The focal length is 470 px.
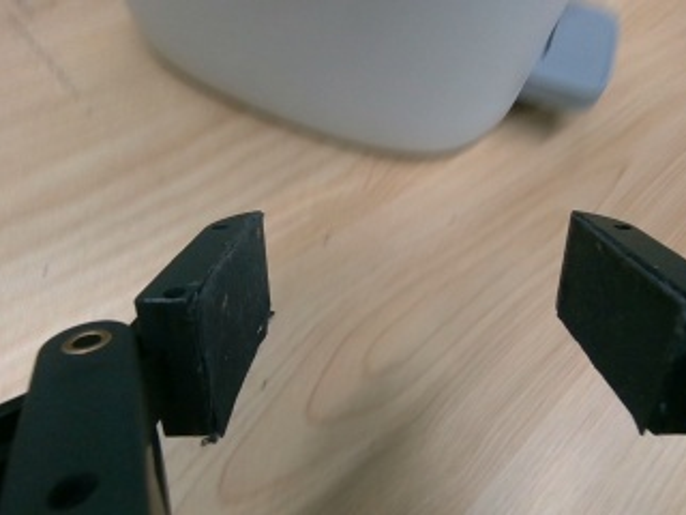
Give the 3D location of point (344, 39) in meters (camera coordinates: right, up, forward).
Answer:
(0.001, 0.072, 0.154)

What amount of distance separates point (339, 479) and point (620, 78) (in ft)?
0.785

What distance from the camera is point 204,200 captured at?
175 mm

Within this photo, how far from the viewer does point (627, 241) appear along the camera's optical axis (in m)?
0.083

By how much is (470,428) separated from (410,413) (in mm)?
19

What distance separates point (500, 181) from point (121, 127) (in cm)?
15.4

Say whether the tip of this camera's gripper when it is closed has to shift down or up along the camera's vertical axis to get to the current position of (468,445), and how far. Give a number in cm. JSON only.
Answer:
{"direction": "down", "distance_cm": 5.3}

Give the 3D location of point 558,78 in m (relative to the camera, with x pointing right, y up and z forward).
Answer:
(0.087, 0.072, 0.180)

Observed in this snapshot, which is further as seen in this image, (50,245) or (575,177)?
(575,177)

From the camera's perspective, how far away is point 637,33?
0.257 meters

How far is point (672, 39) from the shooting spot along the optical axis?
0.257 m

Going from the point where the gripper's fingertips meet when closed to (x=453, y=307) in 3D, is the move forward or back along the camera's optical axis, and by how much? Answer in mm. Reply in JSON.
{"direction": "forward", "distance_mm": 47}

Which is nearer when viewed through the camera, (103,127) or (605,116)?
(103,127)

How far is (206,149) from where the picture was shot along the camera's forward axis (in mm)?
188

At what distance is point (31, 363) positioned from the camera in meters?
0.141

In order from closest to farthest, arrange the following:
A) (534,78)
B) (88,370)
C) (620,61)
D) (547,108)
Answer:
(88,370)
(534,78)
(547,108)
(620,61)

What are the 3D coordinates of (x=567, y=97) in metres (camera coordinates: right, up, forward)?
(0.091, 0.065, 0.181)

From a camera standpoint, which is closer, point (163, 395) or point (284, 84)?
point (163, 395)

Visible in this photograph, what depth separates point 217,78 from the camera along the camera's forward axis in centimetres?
19.1

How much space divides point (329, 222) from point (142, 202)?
6.7 centimetres

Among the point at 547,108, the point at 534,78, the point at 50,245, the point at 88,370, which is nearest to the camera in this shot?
the point at 88,370

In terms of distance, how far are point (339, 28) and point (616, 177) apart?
0.443 feet

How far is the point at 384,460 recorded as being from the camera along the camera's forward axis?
0.131m

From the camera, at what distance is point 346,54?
0.159m

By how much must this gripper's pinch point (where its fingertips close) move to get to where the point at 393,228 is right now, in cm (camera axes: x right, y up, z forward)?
(-0.1, 1.3, 6.3)

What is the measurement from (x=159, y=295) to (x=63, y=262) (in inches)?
4.11

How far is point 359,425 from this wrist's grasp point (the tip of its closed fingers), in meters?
0.056
